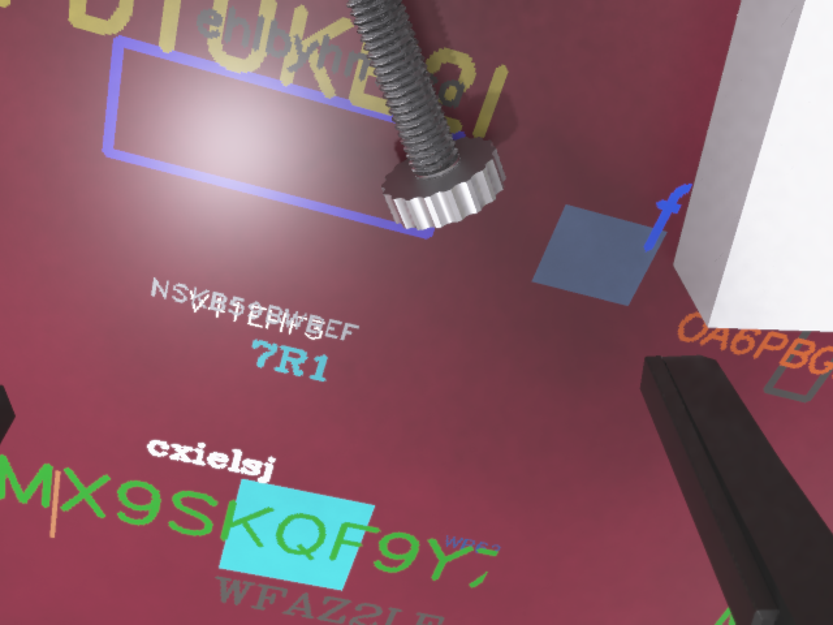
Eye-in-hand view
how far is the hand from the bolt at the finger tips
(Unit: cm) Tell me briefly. Close to 16.5 centimeters.
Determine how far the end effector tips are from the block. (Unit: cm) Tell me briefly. Distance is 19.6 centimeters.
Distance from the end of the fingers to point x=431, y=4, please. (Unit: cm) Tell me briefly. 18.8 centimeters in a straight line.
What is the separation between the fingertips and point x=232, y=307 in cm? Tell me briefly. It's 22.4 centimeters.
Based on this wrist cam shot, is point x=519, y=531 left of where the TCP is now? No.
